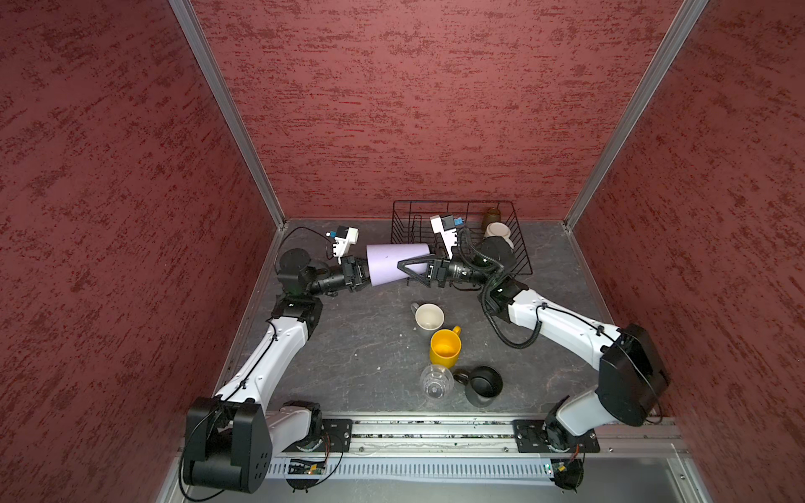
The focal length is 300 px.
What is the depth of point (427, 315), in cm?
90.7
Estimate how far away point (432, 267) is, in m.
0.60
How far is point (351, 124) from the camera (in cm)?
95.1
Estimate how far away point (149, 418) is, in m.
0.65
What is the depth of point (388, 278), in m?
0.62
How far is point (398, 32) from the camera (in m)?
0.76
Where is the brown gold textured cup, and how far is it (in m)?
(493, 214), 1.133 m
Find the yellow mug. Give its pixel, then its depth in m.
(445, 343), 0.881 m
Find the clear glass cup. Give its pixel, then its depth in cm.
(436, 382), 83.5 cm
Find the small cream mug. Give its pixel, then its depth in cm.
(428, 316), 90.4 cm
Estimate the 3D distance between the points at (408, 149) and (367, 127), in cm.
14.8
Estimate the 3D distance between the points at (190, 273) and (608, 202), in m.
1.29
